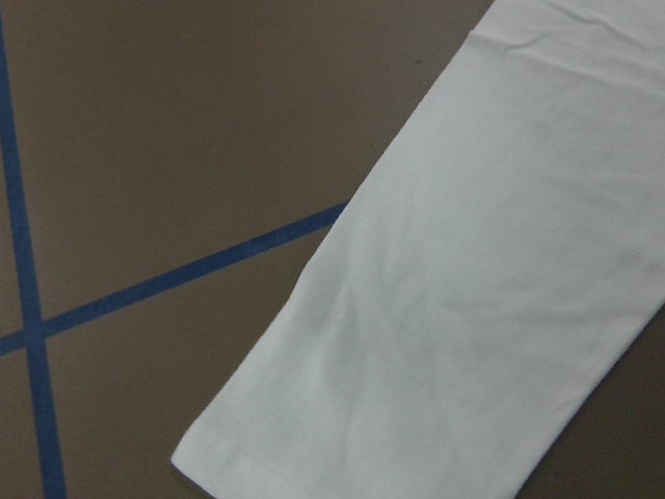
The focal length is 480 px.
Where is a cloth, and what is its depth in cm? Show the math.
Pixel: (488, 272)
Endpoints: (358, 191), (608, 369)
Span in pixels = √((608 − 358)² + (369 − 191)²) = 307 px
Actual span ≈ 15.1 cm
Distance = focal length × actual span / span in pixels = 480 × 15.1 / 307 = 23.6 cm
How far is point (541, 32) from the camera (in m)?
0.31
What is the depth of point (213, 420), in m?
0.23
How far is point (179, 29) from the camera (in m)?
0.34
